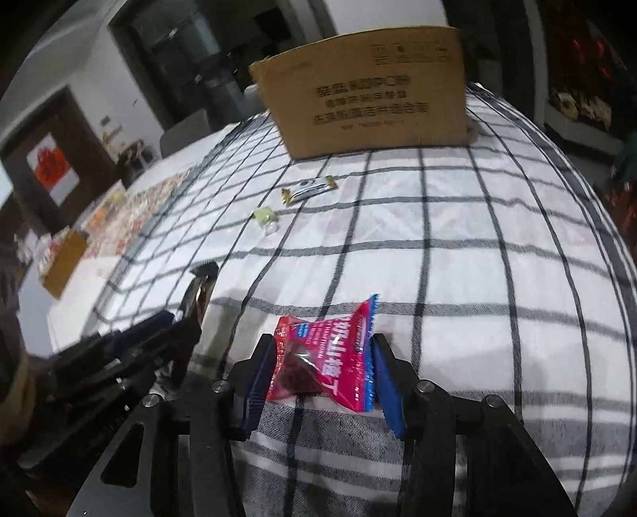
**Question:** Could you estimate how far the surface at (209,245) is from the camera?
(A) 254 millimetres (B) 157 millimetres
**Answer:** A

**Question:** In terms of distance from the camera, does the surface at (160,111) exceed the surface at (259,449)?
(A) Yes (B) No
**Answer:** A

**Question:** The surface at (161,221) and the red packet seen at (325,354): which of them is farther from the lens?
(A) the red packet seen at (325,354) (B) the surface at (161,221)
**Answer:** B

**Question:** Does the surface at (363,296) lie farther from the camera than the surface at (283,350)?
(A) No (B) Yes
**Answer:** B

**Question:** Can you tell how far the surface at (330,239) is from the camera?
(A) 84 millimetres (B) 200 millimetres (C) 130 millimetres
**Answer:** B

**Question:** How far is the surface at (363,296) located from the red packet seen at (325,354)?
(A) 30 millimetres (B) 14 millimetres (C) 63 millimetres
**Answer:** C

